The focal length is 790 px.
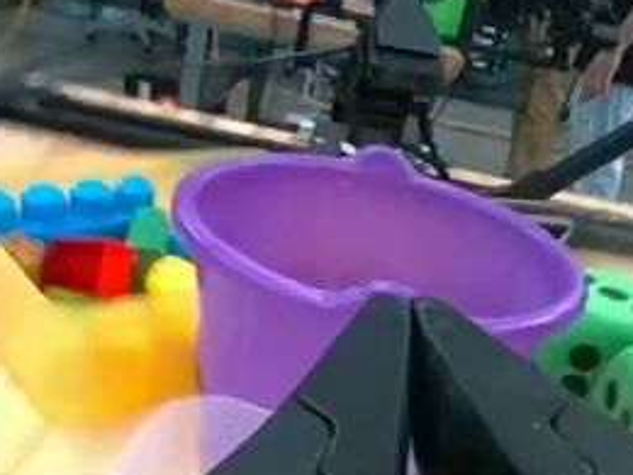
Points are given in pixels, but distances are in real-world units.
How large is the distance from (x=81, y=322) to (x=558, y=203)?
572 millimetres

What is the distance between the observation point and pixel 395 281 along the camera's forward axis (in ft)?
1.310

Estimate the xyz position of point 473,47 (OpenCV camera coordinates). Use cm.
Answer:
(44.9, -54.4, 221.9)

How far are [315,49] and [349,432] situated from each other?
2.018 m

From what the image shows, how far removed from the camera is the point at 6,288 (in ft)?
1.262

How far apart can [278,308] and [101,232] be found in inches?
10.73

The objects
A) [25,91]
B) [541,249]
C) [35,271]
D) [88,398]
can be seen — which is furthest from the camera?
[25,91]

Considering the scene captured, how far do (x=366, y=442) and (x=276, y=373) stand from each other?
0.701ft

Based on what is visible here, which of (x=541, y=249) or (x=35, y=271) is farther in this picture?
(x=35, y=271)

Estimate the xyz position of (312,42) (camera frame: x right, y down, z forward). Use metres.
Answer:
(-0.009, -0.502, 2.010)

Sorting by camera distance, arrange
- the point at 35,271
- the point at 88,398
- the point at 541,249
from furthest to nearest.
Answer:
the point at 35,271, the point at 88,398, the point at 541,249

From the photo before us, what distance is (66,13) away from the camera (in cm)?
495.6

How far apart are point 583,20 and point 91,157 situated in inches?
67.48

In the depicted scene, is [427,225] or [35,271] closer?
[427,225]

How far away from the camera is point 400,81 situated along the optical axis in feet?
2.348

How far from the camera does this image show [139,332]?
1.235 ft

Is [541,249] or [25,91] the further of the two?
[25,91]

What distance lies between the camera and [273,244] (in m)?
0.382

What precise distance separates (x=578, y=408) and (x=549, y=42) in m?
2.280

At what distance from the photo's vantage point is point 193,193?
317 millimetres

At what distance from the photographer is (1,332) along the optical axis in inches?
15.93

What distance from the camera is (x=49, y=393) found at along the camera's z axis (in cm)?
37.8

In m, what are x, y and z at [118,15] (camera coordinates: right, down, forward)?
(-1.241, -1.391, 4.913)
